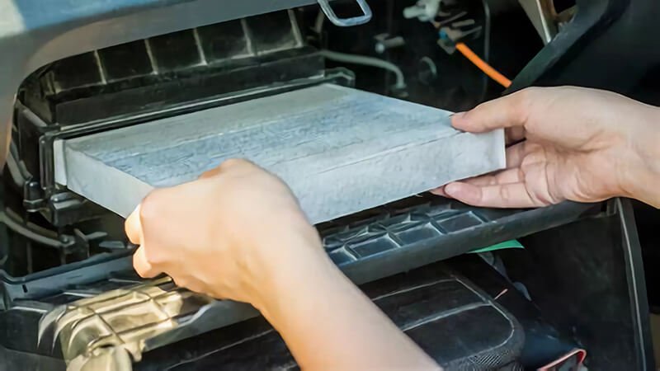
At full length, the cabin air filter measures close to 260 millimeters.
